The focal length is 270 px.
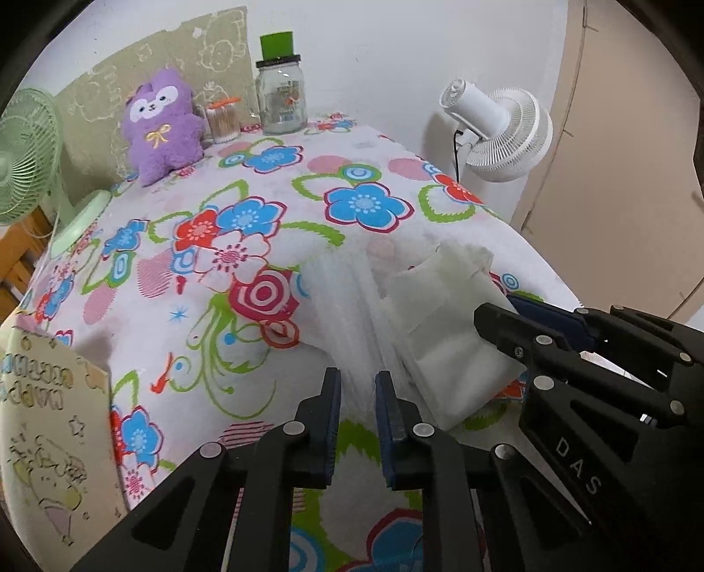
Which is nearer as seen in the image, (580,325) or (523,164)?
(580,325)

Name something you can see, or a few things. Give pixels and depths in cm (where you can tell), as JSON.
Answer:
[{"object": "thin white foam sheet", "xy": [348, 308], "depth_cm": 14.4}, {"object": "green fan", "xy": [27, 159]}, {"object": "glass jar", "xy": [281, 97]}, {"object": "small cotton-swab jar", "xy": [222, 118], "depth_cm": 34.4}, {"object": "paper gift bag", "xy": [48, 440]}, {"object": "white fan", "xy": [497, 127], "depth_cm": 47.1}]

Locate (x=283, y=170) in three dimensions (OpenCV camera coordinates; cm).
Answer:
(-8.5, -16.4, 28.8)

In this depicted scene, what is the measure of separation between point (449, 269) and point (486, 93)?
81.9 centimetres

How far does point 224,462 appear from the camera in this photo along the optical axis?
6.2 cm

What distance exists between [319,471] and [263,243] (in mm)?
189

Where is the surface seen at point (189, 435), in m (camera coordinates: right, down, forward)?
(-0.097, 0.075, 0.125)

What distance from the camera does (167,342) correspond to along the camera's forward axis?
16.0cm

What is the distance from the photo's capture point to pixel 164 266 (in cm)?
20.2

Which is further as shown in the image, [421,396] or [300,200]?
[300,200]

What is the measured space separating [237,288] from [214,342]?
4.5 cm

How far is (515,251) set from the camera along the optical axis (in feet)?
0.693

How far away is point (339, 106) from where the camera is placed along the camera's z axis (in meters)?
0.492

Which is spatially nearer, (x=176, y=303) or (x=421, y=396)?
(x=421, y=396)

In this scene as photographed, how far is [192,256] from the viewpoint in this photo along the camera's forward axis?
0.678 feet

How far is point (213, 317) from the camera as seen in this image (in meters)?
0.171

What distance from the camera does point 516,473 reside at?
5.3cm

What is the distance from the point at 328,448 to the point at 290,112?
0.457m
